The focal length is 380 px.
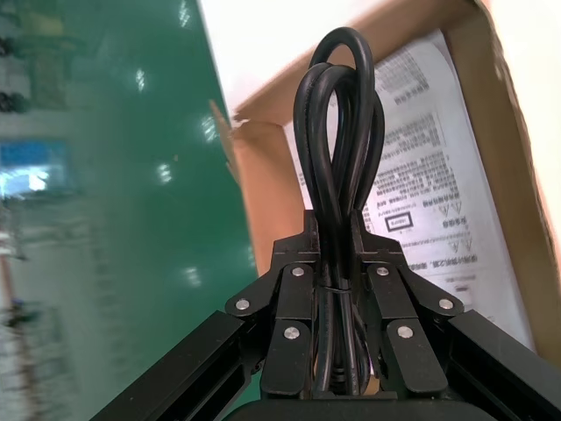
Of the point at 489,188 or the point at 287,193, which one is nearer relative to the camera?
the point at 489,188

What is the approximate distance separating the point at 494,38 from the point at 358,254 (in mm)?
137

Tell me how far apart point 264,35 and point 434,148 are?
0.173 m

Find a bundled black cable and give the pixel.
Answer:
(339,132)

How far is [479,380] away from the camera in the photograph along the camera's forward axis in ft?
0.291

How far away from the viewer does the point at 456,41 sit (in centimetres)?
20.2

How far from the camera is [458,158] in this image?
0.707 feet

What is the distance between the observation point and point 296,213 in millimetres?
312

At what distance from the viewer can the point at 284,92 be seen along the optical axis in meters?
0.267

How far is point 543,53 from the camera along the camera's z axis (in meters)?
0.176

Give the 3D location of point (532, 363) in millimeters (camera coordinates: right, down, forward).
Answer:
(56, 34, 80)

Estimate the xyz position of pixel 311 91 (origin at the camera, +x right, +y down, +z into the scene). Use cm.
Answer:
(1.2, -4.6, 14.8)

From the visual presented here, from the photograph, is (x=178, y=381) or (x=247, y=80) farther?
(x=247, y=80)

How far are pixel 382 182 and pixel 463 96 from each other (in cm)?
7.6

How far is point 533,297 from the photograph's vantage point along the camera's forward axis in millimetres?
200

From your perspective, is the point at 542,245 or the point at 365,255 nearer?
the point at 365,255

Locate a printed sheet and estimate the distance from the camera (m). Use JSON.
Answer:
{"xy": [452, 183], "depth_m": 0.221}

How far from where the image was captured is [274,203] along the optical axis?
0.991 feet

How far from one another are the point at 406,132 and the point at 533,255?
102 mm
